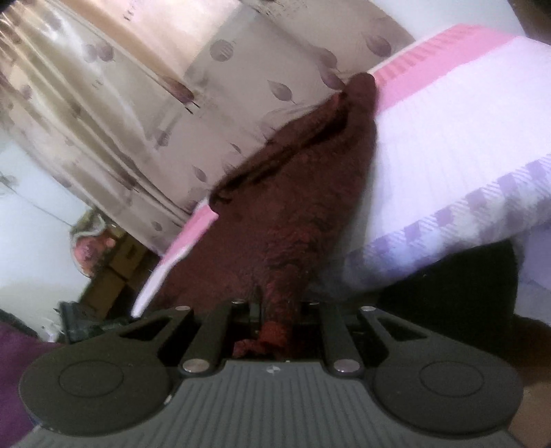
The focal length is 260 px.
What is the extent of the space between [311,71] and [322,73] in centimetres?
3.2

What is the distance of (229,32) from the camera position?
0.57m

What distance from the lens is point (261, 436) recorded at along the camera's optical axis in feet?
0.11

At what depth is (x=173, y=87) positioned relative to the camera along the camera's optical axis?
67.7 cm

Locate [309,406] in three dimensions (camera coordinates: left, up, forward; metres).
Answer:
(-0.007, -0.034, 0.042)

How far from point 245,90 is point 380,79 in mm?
429

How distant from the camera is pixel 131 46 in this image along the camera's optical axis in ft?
1.90

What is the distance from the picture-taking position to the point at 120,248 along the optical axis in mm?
1215

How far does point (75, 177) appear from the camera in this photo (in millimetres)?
1094

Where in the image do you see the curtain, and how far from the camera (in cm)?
(138, 114), 82.6 cm

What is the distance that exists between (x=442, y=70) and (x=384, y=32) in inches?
14.32

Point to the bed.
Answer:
(448,145)

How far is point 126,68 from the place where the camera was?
2.280 ft

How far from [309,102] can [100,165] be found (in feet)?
3.25

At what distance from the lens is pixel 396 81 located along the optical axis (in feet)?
1.18

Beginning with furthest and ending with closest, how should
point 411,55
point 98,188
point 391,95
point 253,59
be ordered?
point 98,188 > point 253,59 > point 411,55 > point 391,95

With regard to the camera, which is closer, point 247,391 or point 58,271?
point 247,391

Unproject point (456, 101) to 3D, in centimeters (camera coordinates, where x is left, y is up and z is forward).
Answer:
(-19.2, 14.0, 19.6)

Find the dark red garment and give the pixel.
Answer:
[293,207]

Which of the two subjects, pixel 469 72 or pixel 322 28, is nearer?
pixel 469 72
